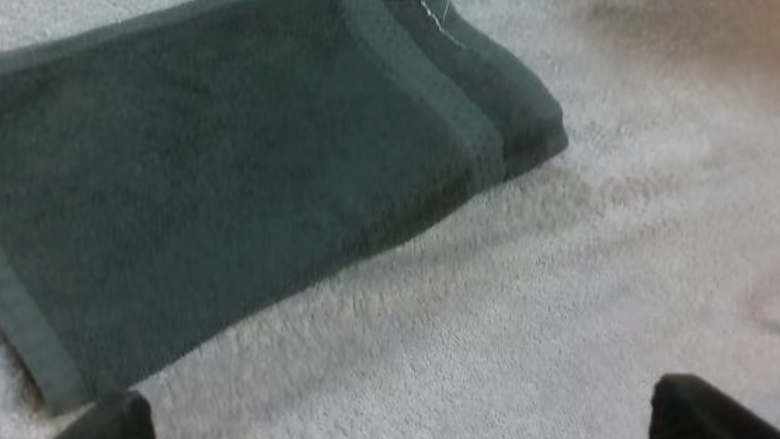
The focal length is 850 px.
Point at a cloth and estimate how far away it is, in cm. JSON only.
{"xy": [136, 181], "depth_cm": 34.8}
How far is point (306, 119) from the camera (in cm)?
39.5
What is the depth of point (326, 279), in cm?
36.9
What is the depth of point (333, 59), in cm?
41.7
